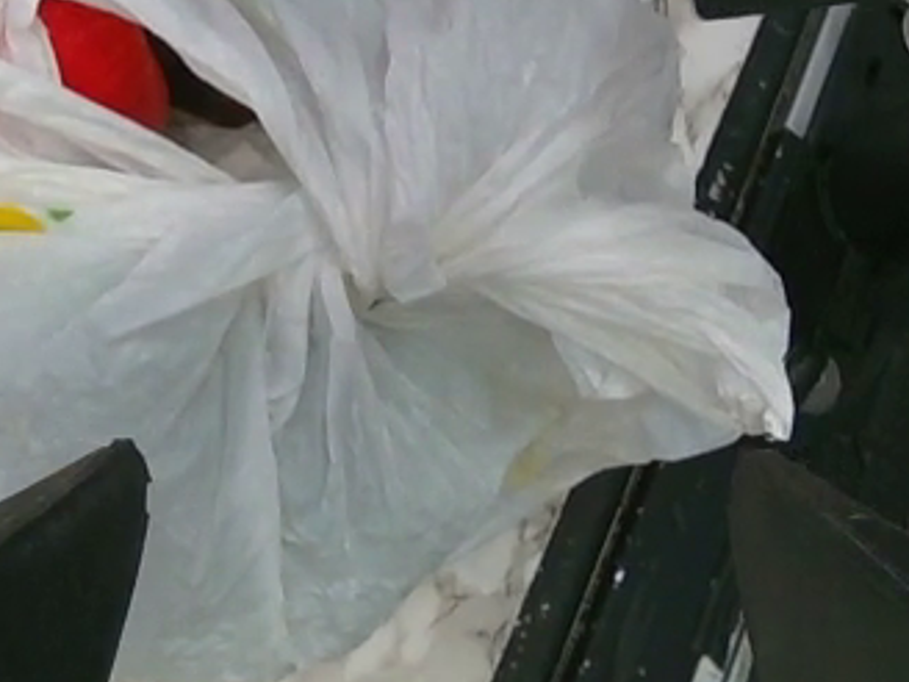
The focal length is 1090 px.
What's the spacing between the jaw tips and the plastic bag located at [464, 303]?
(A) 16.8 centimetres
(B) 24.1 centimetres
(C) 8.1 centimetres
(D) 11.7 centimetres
(D)
